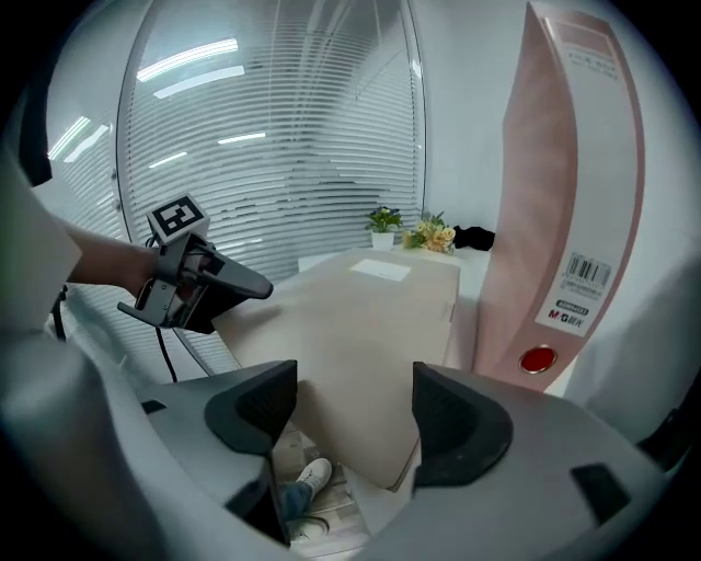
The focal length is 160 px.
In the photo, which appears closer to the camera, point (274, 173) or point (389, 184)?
point (274, 173)

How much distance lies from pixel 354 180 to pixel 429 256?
35.8 cm

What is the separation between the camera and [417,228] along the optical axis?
53.2 cm

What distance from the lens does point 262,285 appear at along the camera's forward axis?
15.7 cm

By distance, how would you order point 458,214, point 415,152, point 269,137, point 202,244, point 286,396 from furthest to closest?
point 458,214
point 415,152
point 269,137
point 202,244
point 286,396

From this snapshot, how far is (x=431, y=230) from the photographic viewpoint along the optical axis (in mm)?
510

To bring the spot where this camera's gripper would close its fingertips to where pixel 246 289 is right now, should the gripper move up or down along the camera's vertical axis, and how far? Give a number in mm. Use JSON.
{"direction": "up", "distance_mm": 44}

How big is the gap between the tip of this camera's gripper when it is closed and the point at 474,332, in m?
0.223

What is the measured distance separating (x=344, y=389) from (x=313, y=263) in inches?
16.53

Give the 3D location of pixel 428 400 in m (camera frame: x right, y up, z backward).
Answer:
(0.035, -0.055, -0.062)

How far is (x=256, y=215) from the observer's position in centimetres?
45.0

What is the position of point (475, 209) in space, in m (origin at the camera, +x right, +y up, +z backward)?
(0.573, 0.329, -0.630)

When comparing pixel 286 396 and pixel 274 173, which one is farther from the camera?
pixel 274 173

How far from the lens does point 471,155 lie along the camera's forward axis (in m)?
0.548

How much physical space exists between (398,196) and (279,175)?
43.0 cm

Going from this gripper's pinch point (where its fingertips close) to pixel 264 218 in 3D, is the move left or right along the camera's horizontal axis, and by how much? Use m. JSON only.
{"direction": "left", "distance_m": 0.265}

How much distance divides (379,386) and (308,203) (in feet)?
1.751

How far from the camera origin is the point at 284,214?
48.0 cm

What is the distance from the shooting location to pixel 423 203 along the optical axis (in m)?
0.596

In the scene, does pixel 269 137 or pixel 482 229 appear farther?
pixel 482 229

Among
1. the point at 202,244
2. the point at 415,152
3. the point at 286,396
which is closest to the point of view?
the point at 286,396

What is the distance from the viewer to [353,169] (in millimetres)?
497

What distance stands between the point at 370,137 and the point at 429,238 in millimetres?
408

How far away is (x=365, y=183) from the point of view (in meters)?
0.531

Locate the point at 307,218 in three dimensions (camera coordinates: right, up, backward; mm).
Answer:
(-146, 202, -510)

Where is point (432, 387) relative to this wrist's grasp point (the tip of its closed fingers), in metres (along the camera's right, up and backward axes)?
(0.042, 0.006, 0.045)

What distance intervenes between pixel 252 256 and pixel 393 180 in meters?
0.571
